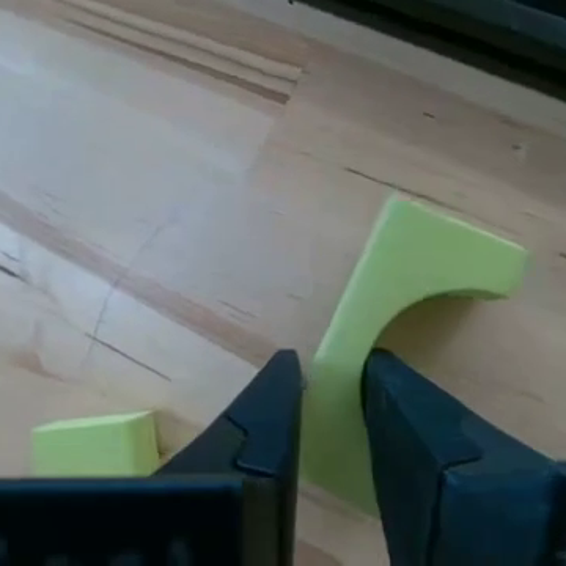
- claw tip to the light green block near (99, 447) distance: 2.3 in
